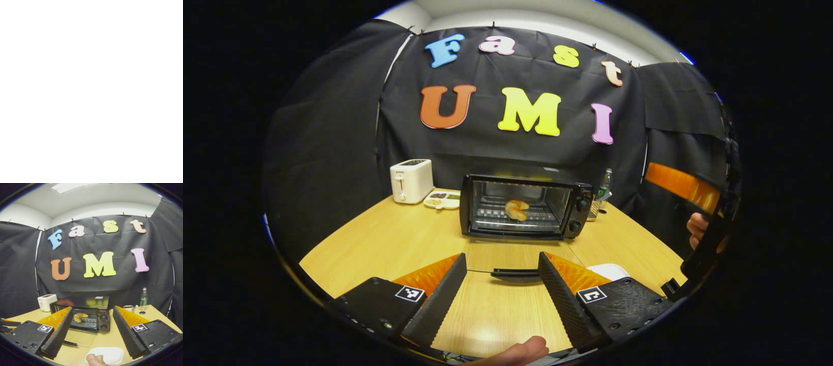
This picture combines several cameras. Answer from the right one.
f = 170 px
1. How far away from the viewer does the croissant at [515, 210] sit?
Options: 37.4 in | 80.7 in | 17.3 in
17.3 in
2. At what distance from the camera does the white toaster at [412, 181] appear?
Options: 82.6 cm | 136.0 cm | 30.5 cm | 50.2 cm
50.2 cm
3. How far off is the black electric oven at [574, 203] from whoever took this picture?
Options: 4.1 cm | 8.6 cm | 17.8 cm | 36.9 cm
36.9 cm
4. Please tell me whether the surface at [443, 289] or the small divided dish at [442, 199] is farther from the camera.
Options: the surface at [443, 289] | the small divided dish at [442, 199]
the small divided dish at [442, 199]
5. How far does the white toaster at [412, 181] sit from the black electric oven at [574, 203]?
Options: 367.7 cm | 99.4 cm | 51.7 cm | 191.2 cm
51.7 cm
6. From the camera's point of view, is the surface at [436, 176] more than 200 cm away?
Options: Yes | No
No
